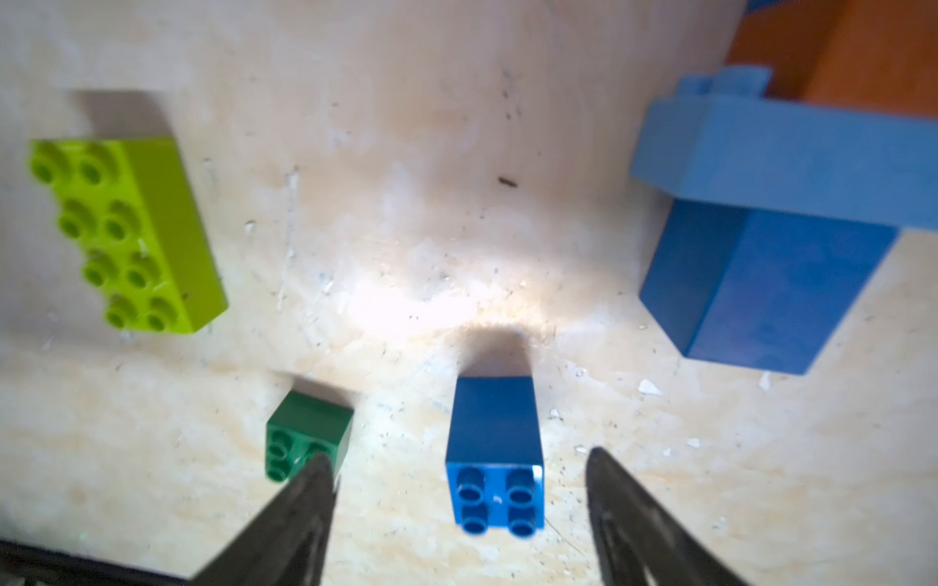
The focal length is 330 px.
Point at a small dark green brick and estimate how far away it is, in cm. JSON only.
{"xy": [308, 426], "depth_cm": 14.2}
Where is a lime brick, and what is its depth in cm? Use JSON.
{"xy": [128, 216], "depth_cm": 10.3}
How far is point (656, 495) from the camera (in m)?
0.16
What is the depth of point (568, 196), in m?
0.11
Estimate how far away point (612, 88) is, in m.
0.09
